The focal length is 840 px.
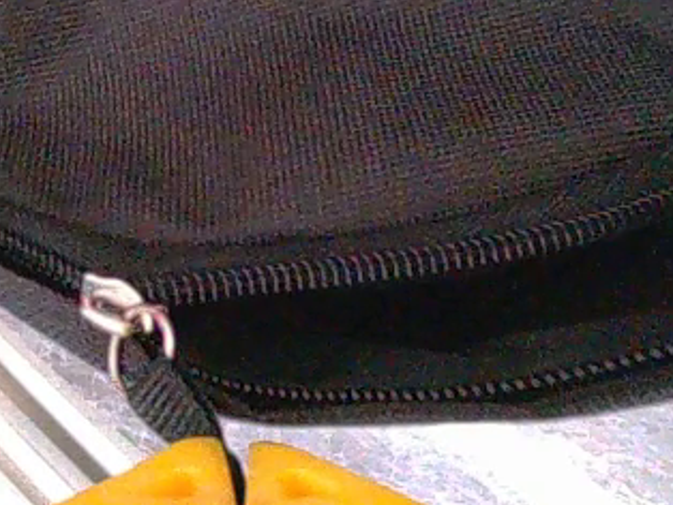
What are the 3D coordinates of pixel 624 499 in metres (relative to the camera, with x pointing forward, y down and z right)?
(0.221, 0.060, 0.070)

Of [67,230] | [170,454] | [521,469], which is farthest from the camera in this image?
[521,469]

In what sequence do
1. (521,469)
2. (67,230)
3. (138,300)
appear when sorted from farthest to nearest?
(521,469), (67,230), (138,300)

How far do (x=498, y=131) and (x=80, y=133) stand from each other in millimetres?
76

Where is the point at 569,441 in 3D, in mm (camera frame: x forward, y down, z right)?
(224, 47, 58)

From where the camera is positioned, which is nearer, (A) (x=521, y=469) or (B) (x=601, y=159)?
(B) (x=601, y=159)

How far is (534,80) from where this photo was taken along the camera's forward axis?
13.8 centimetres

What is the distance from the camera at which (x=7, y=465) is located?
11.84 inches

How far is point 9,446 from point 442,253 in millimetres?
225

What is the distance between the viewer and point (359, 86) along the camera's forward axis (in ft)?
0.47

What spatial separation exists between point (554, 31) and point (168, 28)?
0.07 m

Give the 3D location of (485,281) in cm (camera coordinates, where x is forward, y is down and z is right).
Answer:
(13.4, 0.4, 2.3)

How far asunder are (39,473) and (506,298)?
0.22m

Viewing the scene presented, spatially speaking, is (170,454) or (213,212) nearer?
(170,454)

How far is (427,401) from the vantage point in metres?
0.12

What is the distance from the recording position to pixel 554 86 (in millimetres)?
137

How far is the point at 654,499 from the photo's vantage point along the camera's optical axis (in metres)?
0.22

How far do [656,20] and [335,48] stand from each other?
0.169 ft

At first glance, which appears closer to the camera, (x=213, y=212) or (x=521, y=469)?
(x=213, y=212)

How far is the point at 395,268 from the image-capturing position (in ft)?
0.43

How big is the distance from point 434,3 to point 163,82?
5.1cm

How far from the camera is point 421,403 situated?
12.5cm

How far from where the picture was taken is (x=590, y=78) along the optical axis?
0.448 ft
